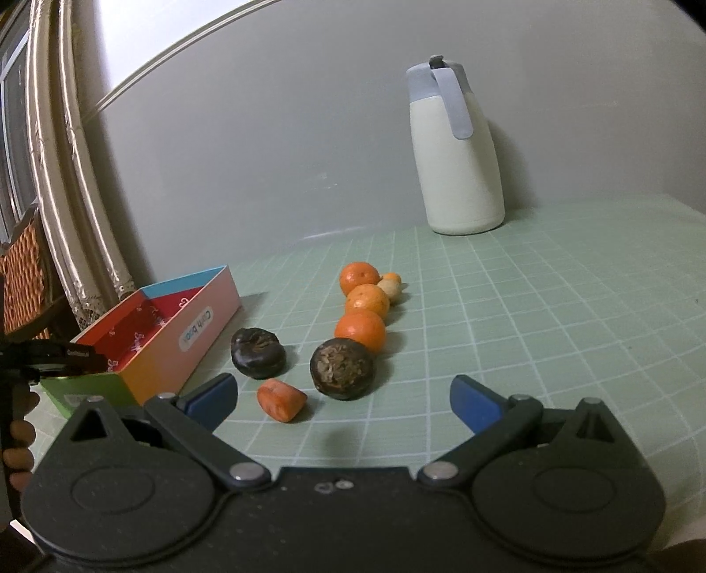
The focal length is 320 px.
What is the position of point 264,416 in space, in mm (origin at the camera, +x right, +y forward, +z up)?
(-59, 227, -85)

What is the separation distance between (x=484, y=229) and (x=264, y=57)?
546mm

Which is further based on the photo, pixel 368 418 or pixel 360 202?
pixel 360 202

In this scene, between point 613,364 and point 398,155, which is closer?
point 613,364

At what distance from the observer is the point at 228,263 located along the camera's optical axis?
743 millimetres

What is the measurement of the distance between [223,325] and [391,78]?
513 millimetres

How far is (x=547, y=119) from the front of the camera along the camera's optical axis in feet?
1.529

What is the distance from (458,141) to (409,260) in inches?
7.43

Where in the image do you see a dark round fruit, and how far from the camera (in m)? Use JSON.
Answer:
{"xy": [342, 368], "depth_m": 0.214}

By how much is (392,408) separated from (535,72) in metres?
0.638

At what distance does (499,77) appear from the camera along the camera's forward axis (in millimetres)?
455

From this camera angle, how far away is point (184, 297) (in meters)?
0.451

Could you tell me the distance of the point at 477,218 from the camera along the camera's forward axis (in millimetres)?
459

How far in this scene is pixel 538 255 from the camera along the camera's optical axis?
13.79 inches

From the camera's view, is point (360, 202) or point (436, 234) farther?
point (360, 202)

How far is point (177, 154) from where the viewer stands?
25.60 inches

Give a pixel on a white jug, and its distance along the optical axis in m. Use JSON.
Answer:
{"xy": [457, 154], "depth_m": 0.419}

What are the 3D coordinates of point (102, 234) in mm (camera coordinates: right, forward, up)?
(-656, 699, 178)

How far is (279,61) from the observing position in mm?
523

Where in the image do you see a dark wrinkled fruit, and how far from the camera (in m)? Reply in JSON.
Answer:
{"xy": [258, 353], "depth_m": 0.269}
